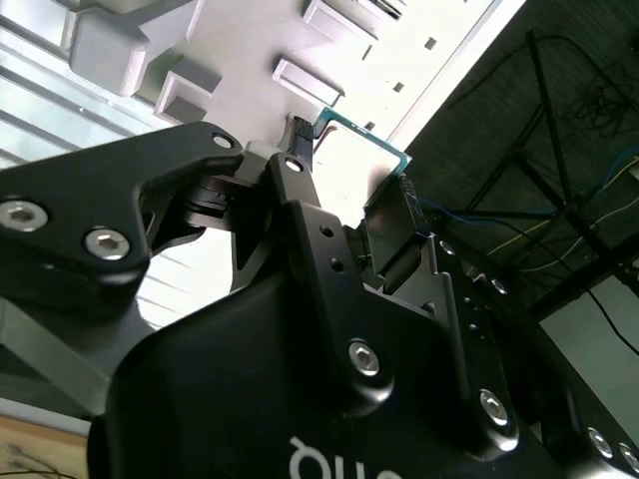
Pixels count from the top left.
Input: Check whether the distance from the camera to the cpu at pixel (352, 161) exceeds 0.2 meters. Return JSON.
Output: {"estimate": false}
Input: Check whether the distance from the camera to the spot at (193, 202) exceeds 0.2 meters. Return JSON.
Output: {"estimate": false}
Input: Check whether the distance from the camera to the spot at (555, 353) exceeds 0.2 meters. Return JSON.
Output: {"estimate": false}
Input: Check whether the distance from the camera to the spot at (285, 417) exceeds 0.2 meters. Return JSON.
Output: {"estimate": false}
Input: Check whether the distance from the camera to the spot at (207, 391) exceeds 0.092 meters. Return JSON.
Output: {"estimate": false}
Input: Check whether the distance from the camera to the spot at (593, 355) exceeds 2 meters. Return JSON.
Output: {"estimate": false}
